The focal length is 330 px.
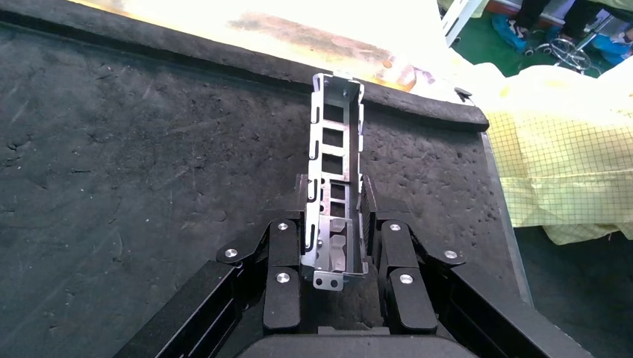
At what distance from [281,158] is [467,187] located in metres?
0.14

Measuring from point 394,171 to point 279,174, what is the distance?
7.9 centimetres

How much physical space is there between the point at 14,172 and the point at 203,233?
0.09 meters

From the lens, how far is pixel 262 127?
0.671ft

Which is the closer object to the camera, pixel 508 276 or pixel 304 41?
pixel 508 276

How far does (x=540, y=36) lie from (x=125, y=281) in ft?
9.65

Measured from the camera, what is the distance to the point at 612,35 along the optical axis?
234.9cm

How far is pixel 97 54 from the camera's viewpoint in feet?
0.64

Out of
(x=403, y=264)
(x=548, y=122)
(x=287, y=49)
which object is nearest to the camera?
(x=403, y=264)

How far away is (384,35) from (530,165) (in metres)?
0.20

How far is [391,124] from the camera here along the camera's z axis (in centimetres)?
24.0

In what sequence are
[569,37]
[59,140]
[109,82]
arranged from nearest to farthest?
[59,140], [109,82], [569,37]

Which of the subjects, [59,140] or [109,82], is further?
[109,82]

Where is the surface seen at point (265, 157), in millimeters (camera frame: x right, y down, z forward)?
(-32, -15, 195)

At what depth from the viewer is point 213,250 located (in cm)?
16.0

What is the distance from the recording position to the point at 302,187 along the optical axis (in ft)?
0.48

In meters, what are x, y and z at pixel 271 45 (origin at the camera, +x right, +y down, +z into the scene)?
(-0.035, -0.101, 0.239)

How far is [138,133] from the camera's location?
178mm

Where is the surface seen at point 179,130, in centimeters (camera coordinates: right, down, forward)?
(-8.0, -3.0, 18.7)

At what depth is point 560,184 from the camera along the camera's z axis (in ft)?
1.05

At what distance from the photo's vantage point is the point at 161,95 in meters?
0.19

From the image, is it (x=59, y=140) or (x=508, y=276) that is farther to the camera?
(x=508, y=276)

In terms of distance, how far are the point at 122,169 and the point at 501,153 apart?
341 millimetres
